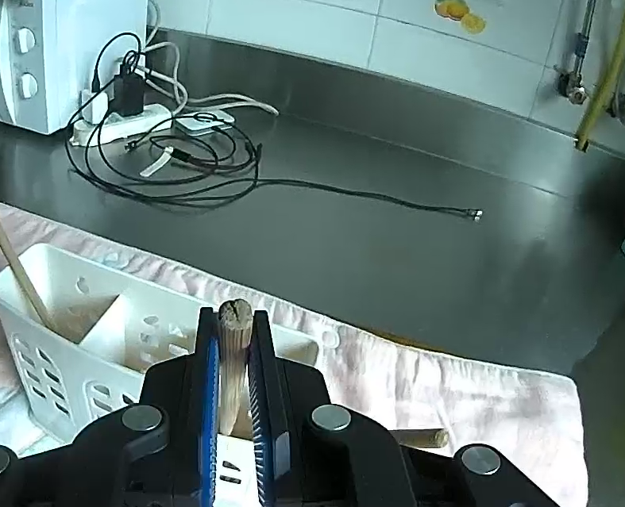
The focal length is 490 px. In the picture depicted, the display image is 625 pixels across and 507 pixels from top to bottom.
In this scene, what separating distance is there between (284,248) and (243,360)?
0.483 m

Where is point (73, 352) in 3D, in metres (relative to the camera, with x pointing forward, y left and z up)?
(0.235, 0.124, -0.056)

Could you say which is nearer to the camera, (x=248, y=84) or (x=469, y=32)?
(x=469, y=32)

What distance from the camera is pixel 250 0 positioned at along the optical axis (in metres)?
0.840

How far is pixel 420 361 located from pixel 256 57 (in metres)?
0.677

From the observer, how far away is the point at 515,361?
20.29 inches

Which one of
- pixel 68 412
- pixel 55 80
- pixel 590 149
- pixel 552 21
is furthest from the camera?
pixel 590 149

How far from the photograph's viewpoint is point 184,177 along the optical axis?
0.677m

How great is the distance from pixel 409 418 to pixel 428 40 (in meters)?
0.678

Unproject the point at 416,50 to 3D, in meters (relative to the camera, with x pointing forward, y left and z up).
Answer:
(0.836, -0.203, 0.366)

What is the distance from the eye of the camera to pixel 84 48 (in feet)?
2.192

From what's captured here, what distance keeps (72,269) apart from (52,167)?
433 millimetres

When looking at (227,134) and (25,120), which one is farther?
(227,134)

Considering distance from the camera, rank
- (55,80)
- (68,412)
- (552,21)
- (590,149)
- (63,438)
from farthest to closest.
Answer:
(590,149), (552,21), (55,80), (63,438), (68,412)

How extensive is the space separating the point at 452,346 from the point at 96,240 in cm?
41.2

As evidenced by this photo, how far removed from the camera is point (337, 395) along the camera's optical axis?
0.416 m

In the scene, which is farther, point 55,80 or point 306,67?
point 306,67

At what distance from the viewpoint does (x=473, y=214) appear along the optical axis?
0.762 meters

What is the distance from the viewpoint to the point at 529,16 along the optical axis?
74.7 centimetres

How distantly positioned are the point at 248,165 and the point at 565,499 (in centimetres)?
62.1

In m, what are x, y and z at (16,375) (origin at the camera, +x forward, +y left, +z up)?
(0.351, 0.244, -0.111)

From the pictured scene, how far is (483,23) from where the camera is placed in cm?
77.7

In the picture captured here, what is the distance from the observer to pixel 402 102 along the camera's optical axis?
880 millimetres
